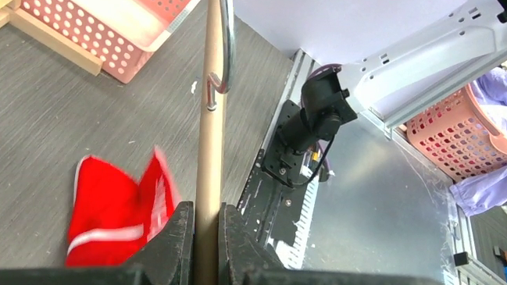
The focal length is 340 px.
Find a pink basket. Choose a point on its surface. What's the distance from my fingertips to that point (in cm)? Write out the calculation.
Where the fingertips would meet: at (201, 212), depth ≈ 14.9 cm
Pink basket: at (455, 134), depth ≈ 78.4 cm
Forward = object depth − fingertip depth = 78.4 − 14.9 = 63.5 cm
Right of the fingertips ≈ 58.4 cm
Down from the fingertips ≈ -10.4 cm
Total distance = √(forward² + right² + down²) = √(63.5² + 58.4² + (-10.4)²) = 86.9 cm
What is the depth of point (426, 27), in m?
0.45
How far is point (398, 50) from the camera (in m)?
0.46
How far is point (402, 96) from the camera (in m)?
0.81
